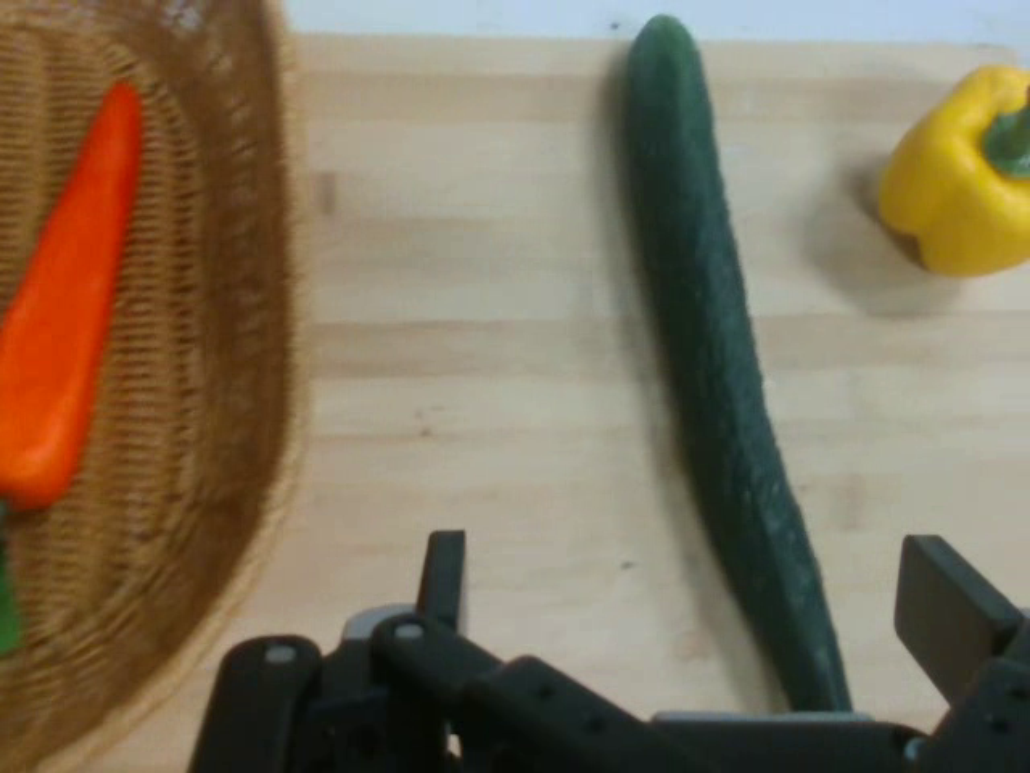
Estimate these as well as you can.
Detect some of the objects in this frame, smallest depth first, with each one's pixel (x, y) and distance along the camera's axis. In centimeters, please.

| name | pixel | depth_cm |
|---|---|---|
| orange carrot | [53, 330] | 35.9 |
| brown wicker basket | [182, 487] | 37.8 |
| green cucumber | [692, 277] | 39.7 |
| yellow bell pepper | [958, 182] | 39.7 |

